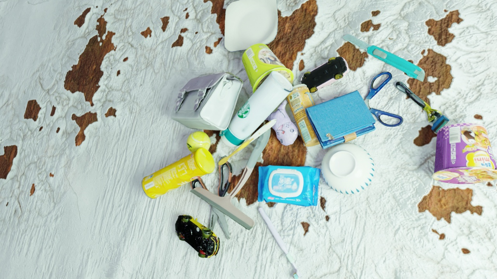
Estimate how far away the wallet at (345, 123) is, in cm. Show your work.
Opposite edges: (313, 129), (368, 108)
Real size across the line of sight ~ 13.3 cm
Size in the image = sqrt((368 - 313)**2 + (129 - 108)**2) = 59 px
Focal length ~ 360 px
Distance = focal length * real size / size in the image = 360 * 13.3 / 59 = 81.2 cm
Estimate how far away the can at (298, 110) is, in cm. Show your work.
Opposite edges: (295, 85), (317, 144)
Real size across the line of sight ~ 15.3 cm
Size in the image = sqrt((317 - 295)**2 + (144 - 85)**2) = 63 px
Distance = focal length * real size / size in the image = 360 * 15.3 / 63 = 87.4 cm
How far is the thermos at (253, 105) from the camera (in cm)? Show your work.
Opposite edges: (285, 77), (227, 145)
Real size across the line of sight ~ 22.2 cm
Size in the image = sqrt((285 - 227)**2 + (145 - 77)**2) = 89 px
Distance = focal length * real size / size in the image = 360 * 22.2 / 89 = 89.8 cm
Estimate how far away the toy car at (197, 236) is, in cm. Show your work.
Opposite edges: (177, 218), (217, 253)
Real size across the line of sight ~ 13.7 cm
Size in the image = sqrt((217 - 177)**2 + (253 - 218)**2) = 53 px
Distance = focal length * real size / size in the image = 360 * 13.7 / 53 = 93.1 cm
